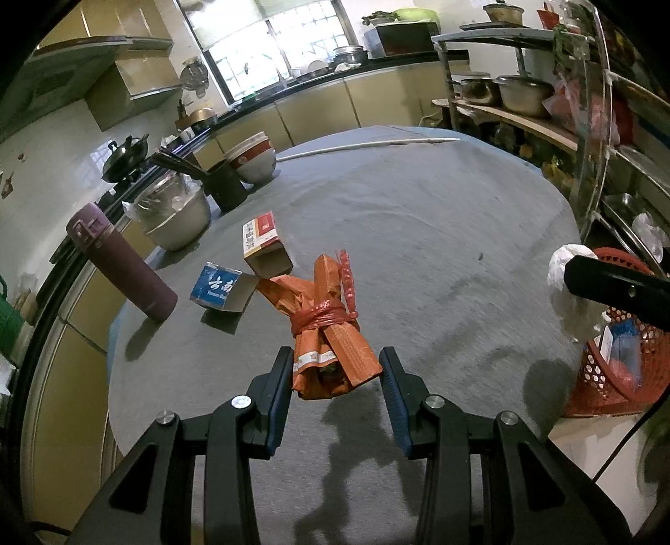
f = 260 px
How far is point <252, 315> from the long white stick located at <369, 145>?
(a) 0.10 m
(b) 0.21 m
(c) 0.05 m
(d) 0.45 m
(d)
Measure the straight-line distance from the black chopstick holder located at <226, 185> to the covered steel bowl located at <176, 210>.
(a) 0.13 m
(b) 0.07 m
(a)
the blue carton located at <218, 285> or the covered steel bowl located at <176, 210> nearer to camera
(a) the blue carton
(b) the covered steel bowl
(a)
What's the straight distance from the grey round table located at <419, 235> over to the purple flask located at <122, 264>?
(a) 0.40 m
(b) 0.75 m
(a)
